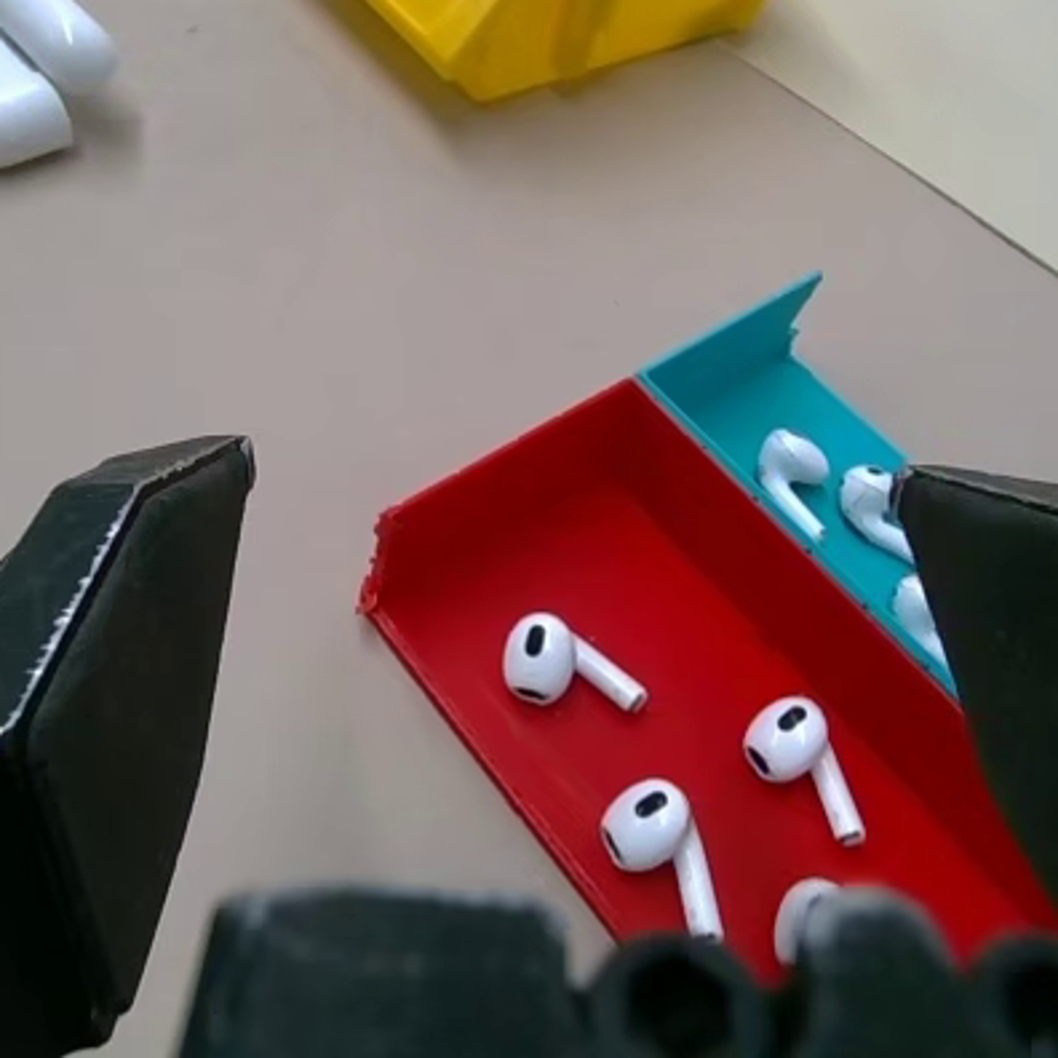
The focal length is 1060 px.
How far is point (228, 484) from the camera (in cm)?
9.5
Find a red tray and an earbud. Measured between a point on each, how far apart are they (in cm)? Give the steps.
Red tray: at (599, 522), depth ≈ 25.6 cm
Earbud: at (546, 655), depth ≈ 22.1 cm
Offset across the image ≈ 2.8 cm
Depth offset = 25.6 - 22.1 = 3.5 cm
Straight-line distance = sqrt(offset across the image^2 + depth offset^2) = sqrt(2.8^2 + 3.5^2) = 4.5 cm
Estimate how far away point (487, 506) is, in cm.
23.8
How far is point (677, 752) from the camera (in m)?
0.223
